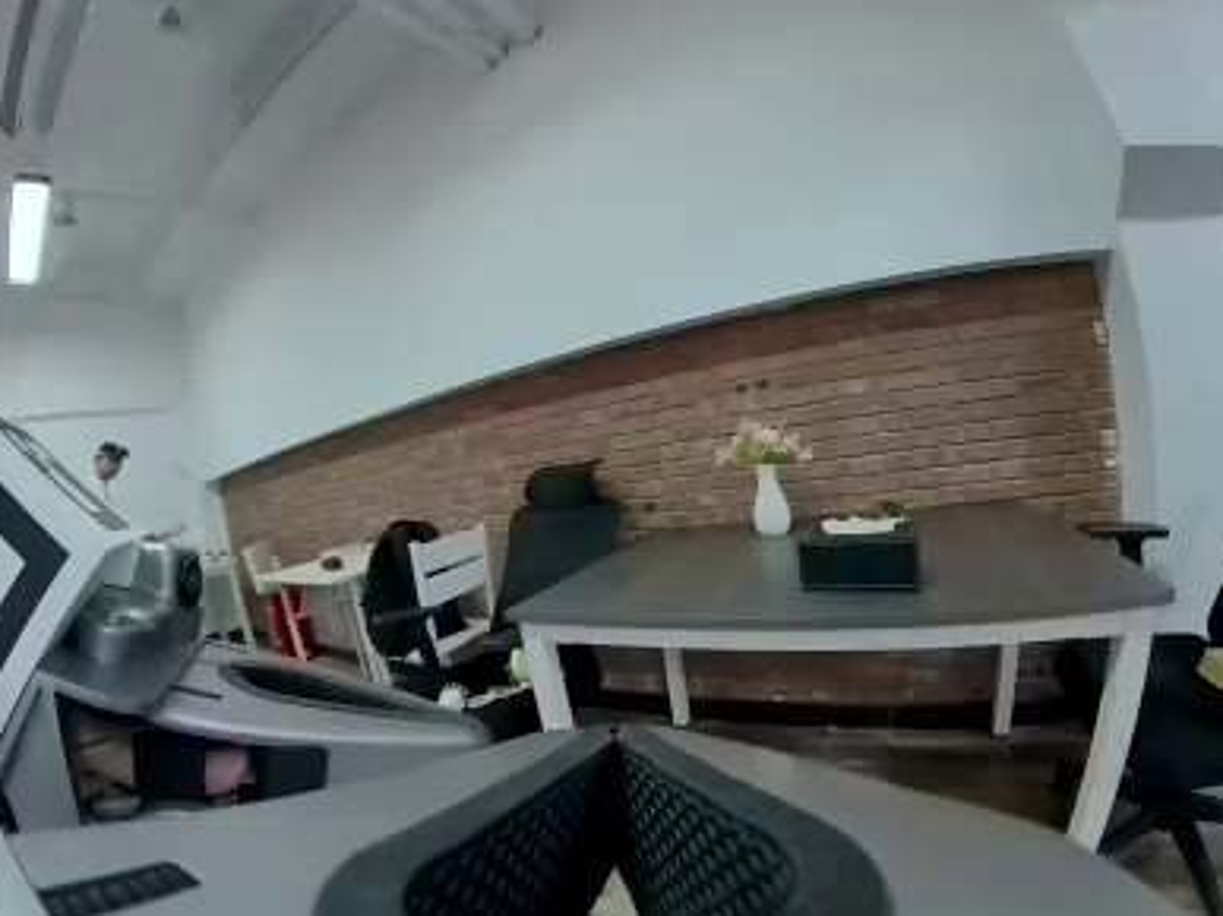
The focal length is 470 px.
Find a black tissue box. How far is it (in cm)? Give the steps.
Location: (876, 560)
Edge pixels: (797, 554), (918, 554)
Apparent size = 918 - 797 = 121 px
Real size ≈ 20.6 cm
Depth = focal length * real size / apparent size = 470 * 20.6 / 121 = 80.0 cm
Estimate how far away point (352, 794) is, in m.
0.070
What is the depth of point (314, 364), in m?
2.218
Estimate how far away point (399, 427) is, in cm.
217.3
